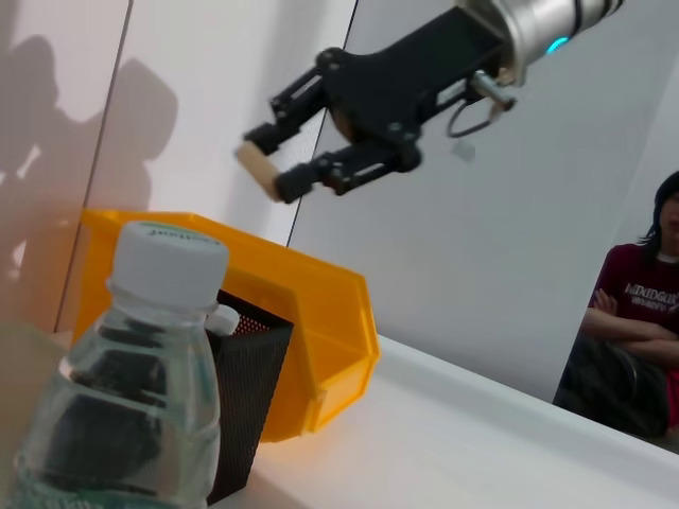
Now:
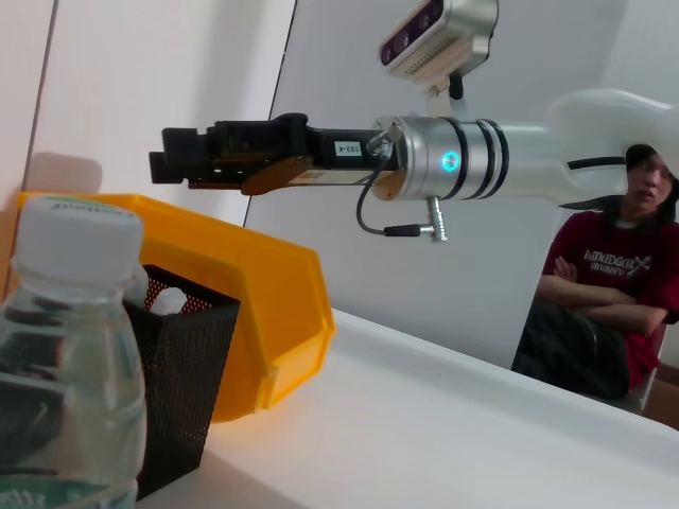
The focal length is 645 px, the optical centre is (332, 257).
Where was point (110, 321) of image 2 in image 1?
[193, 344]
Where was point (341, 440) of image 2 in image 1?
[383, 467]
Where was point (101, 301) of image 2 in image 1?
[186, 325]
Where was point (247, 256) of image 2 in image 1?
[295, 277]
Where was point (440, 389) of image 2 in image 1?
[482, 420]
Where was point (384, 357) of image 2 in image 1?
[425, 385]
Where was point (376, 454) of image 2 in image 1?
[419, 484]
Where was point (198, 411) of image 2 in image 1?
[249, 432]
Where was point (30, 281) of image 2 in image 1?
[121, 301]
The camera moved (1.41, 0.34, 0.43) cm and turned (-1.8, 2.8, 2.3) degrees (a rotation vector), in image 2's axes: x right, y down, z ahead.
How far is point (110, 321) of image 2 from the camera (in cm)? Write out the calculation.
Match in image 1: (193, 344)
Lens distortion: small
Corrected for the turn = (193, 344) rotated by (1.8, -2.8, -2.3) degrees = (164, 331)
Disparity in x = 164 - 110 = 54 px
Pixels from centre = 164 - 332 = -168 px
Depth = (focal length × move right - pixels from centre × move ahead) / disparity = (645 × 1.41 - (-168) × 0.43) / 54 = (909.45 - (-72.24)) / 54 = 981.69 / 54 = 18.2 cm
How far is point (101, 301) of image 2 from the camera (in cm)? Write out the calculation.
Match in image 1: (186, 325)
Lens distortion: small
Corrected for the turn = (186, 325) rotated by (1.8, -2.8, -2.3) degrees = (155, 312)
Disparity in x = 155 - 101 = 54 px
Pixels from centre = 155 - 332 = -177 px
Depth = (focal length × move right - pixels from centre × move ahead) / disparity = (645 × 1.41 - (-177) × 0.43) / 54 = (909.45 - (-76.11)) / 54 = 985.56 / 54 = 18.3 cm
